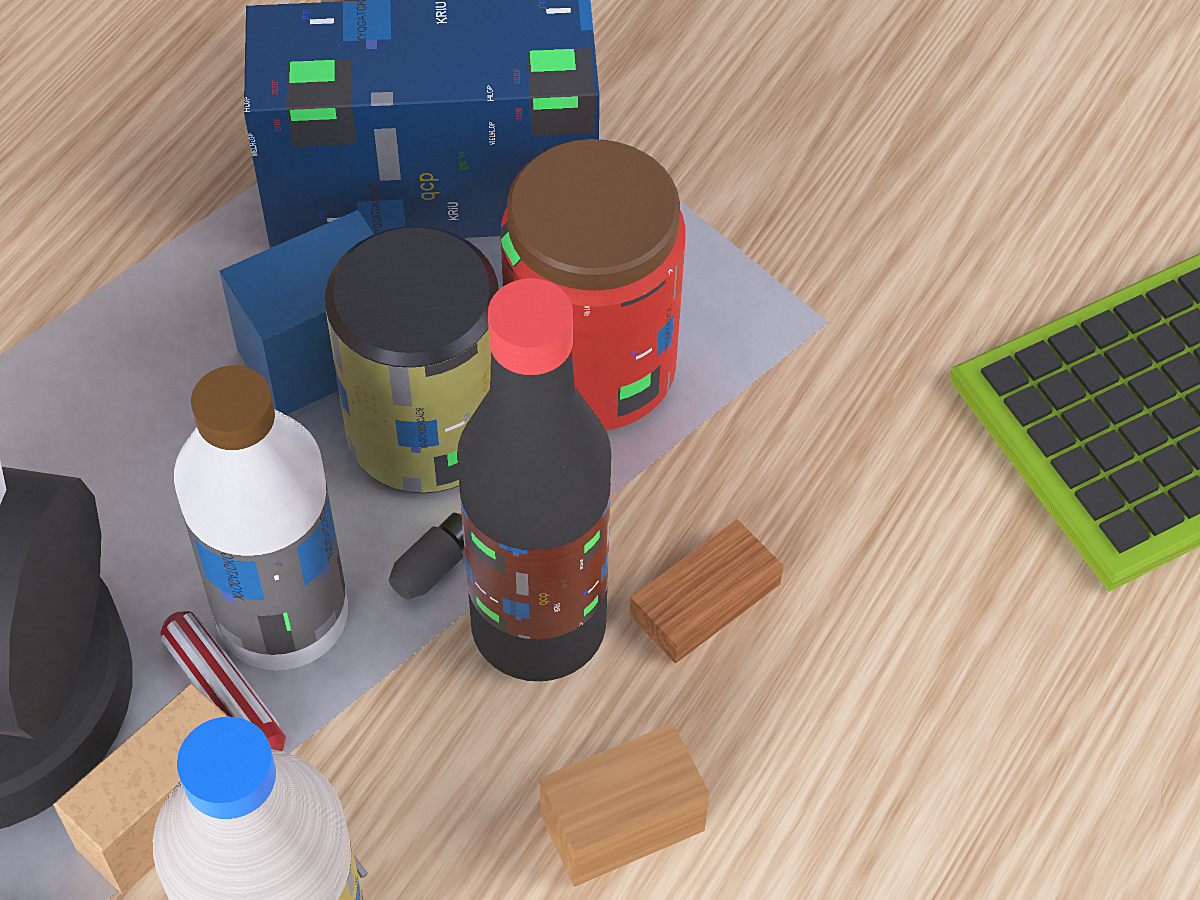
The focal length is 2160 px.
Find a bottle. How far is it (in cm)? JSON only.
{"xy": [251, 823], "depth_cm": 70.2}
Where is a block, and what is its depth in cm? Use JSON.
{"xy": [623, 804], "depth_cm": 86.6}
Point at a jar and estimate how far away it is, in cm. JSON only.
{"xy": [605, 265], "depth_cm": 90.4}
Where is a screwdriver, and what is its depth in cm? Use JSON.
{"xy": [220, 678], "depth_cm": 91.7}
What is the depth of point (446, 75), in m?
0.99
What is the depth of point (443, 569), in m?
0.95
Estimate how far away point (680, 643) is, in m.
0.93
